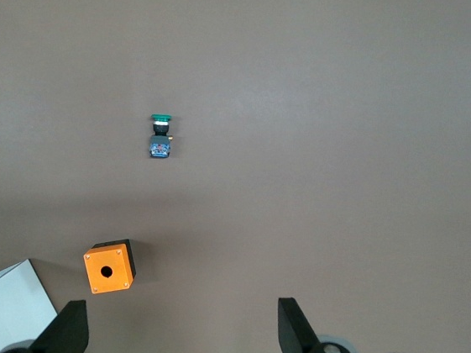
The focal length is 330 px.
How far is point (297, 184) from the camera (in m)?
0.635
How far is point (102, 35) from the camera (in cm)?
59.7
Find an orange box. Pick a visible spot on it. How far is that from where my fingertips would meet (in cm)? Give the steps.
Where the fingertips would meet: at (182, 304), depth ~ 16.4 cm
Orange box: at (110, 265), depth ~ 59.7 cm
Ahead = object depth - fingertip depth = 59.7 - 16.4 = 43.3 cm
Right of the fingertips ~ -16.2 cm
Down from the fingertips ~ 8.5 cm
Distance = sqrt(ahead**2 + right**2 + down**2) = sqrt(43.3**2 + (-16.2)**2 + 8.5**2) = 47.0 cm
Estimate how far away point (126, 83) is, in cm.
61.0
